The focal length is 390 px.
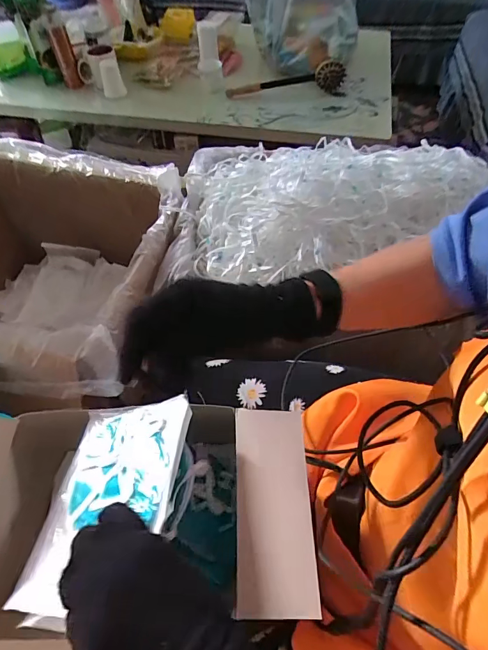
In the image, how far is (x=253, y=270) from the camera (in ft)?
2.170

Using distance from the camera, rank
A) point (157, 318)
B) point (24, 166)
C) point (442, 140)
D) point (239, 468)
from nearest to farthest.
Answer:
point (157, 318), point (239, 468), point (24, 166), point (442, 140)

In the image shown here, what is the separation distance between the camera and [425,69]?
2286 mm

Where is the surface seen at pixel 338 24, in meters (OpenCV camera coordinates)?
(0.321, -1.017, 1.307)

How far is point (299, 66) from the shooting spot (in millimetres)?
1279

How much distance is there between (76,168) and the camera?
2.568 feet

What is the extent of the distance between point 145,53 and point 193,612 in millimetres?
1543

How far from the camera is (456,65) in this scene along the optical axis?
1.864m

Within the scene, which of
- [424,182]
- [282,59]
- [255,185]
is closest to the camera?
[424,182]

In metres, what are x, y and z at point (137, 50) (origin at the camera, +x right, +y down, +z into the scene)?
(-0.355, -0.915, 1.288)

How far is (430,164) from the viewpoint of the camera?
0.653 m

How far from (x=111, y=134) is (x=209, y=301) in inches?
46.63

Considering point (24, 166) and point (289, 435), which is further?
point (24, 166)

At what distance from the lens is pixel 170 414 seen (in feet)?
1.301

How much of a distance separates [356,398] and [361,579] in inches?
7.32

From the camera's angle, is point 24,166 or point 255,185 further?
point 24,166

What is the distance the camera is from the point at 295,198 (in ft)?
1.959

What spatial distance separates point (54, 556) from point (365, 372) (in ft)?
1.463

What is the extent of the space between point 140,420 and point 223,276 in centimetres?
32.0

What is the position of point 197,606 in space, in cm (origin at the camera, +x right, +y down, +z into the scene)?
(-3.1, 18.6, 25.5)

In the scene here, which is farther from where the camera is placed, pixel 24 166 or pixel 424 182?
pixel 24 166

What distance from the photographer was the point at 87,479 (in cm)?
38.5

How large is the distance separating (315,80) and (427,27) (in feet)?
4.254
